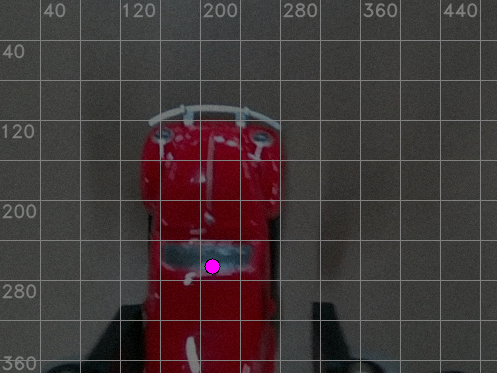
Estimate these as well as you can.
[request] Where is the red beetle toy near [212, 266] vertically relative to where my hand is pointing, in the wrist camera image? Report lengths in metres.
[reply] 0.032 up
